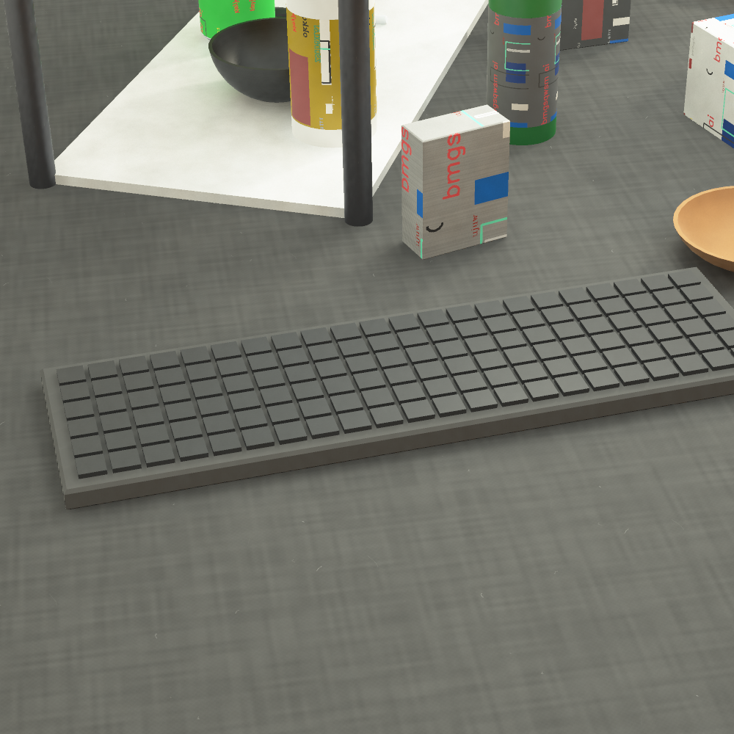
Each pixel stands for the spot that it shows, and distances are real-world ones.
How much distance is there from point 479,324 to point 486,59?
46.1cm

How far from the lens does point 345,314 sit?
1104mm

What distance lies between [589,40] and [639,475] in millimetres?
620

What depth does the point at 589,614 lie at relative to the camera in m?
0.855

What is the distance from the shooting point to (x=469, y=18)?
1.509 metres

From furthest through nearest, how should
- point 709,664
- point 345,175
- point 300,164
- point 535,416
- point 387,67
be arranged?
1. point 387,67
2. point 300,164
3. point 345,175
4. point 535,416
5. point 709,664

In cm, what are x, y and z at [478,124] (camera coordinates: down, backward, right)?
(-16.3, -113.2, 7.5)

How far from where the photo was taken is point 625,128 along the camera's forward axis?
1.331 meters

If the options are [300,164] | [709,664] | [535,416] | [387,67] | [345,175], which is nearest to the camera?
[709,664]

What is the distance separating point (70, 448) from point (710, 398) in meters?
0.380

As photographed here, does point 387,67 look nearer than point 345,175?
No

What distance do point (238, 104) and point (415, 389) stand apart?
17.68 inches

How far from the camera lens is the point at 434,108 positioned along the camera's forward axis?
1370 mm

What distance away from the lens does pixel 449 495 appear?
37.03 inches

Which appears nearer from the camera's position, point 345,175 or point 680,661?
point 680,661

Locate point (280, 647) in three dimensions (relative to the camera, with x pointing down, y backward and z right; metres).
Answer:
(0.139, -0.839, -0.043)

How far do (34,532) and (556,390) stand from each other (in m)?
0.311

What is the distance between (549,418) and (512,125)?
38.0cm

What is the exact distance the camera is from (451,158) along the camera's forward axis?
1.130 metres

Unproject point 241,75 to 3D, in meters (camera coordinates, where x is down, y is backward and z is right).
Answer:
(-0.229, -1.329, -0.099)

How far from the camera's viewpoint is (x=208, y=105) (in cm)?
136.4

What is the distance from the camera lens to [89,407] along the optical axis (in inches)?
38.97

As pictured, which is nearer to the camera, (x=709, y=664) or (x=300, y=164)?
(x=709, y=664)
